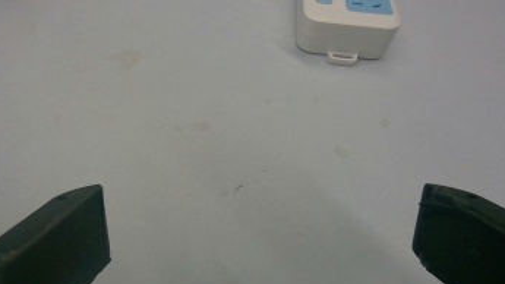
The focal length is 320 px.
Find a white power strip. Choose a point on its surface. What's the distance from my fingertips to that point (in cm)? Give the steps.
Where the fingertips would meet: pixel (257, 193), depth ≈ 11.2 cm
White power strip: pixel (346, 30), depth ≈ 23.0 cm
Forward = object depth - fingertip depth = 23.0 - 11.2 = 11.8 cm
Right of the fingertips ≈ 7.4 cm
Down from the fingertips ≈ -11.2 cm
Distance = sqrt(forward^2 + right^2 + down^2) = sqrt(11.8^2 + 7.4^2 + (-11.2)^2) = 17.9 cm
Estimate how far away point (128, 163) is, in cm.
19.3
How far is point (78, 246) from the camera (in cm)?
7.7
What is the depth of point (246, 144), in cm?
20.5
